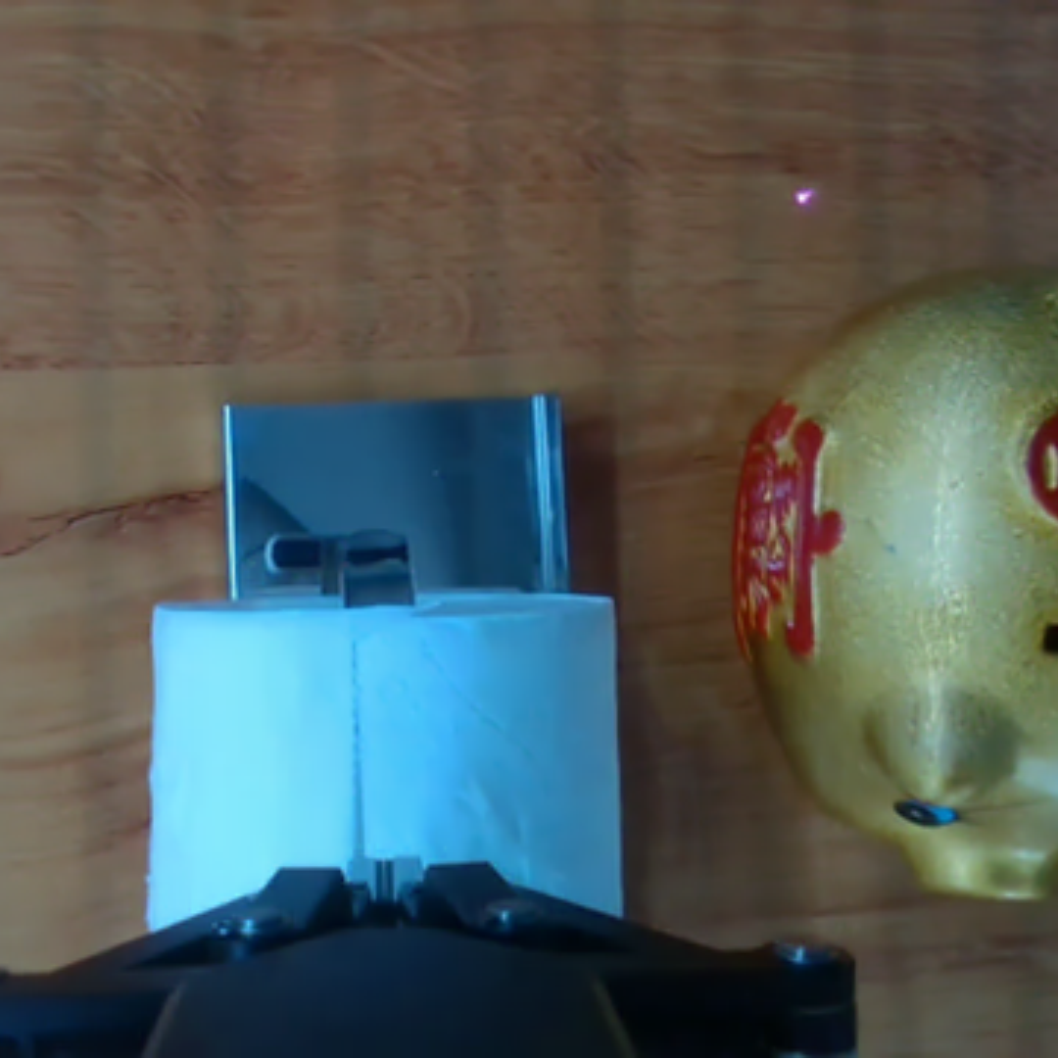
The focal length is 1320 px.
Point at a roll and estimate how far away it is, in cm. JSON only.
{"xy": [389, 733], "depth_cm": 28.3}
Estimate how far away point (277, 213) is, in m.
0.401
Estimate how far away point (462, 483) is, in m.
0.395
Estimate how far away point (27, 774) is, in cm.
39.2
